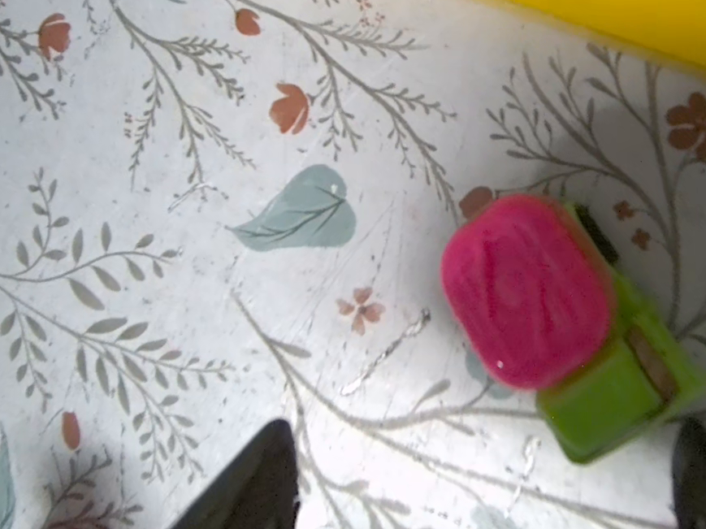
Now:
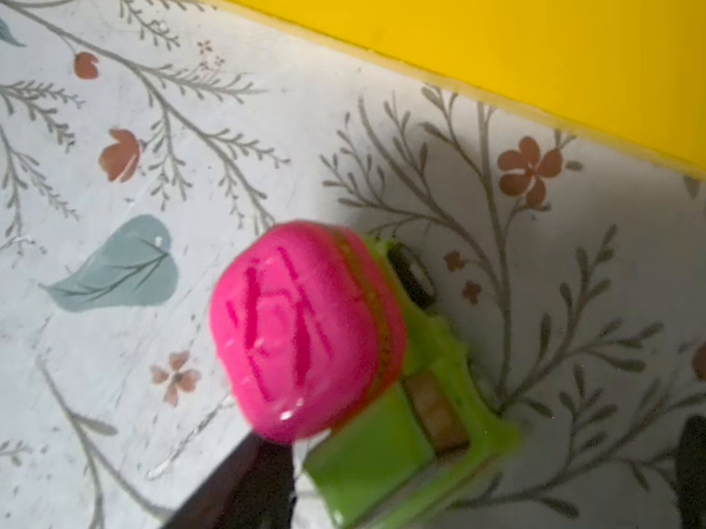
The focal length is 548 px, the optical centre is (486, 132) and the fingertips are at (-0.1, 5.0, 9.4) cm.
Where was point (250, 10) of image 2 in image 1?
out of view
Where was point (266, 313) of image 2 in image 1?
[503, 283]
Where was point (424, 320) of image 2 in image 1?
[617, 277]
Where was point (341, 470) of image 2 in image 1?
[577, 412]
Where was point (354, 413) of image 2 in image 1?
[588, 365]
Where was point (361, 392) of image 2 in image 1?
[595, 350]
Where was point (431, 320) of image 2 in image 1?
[622, 277]
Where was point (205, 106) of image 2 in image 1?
[368, 61]
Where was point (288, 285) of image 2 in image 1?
[523, 260]
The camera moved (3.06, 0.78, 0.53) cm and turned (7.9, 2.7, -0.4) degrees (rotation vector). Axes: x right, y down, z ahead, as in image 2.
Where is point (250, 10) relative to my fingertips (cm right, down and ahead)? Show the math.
Match in image 1: out of view, so can't triangulate
Depth: about 12.2 cm
Right of the camera = (x - centre x) * depth / focal length = (250 - 486) * 12.2 / 548 = -5.3 cm
Down from the camera = (y - centre y) * depth / focal length = (10 - 132) * 12.2 / 548 = -2.7 cm
From the fingertips = (right, down, depth) - fingertips = (-5.3, -2.7, 12.2) - (-0.1, 5.0, 9.4) = (-5.2, -7.7, 2.8) cm
If I closed now, would that point be between the fingertips? no
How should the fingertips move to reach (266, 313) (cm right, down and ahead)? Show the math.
Match in image 1: (503, 283)
Lens distortion: small
Corrected for the turn = (503, 283) rotated by (-7.9, -2.7, 0.4) degrees = (476, 368)
Parallax in x = 476 - 266 = 210 px
Pixels from centre = 476 - 486 = -10 px
Depth = (focal length * move right - pixels from centre * move ahead) / parallax = (548 * 3.06 - (-10) * 0.53) / 210 = (1676.88 - (-5.3)) / 210 = 1682.18 / 210 = 8.0 cm
Right of the camera: about -3.2 cm
Down from the camera: about 2.5 cm
From the fingertips = (right, down, depth) - fingertips = (-3.2, 2.5, 8.0) - (-0.1, 5.0, 9.4) = (-3.1, -2.5, -1.4) cm
If I closed now, would that point be between the fingertips? no
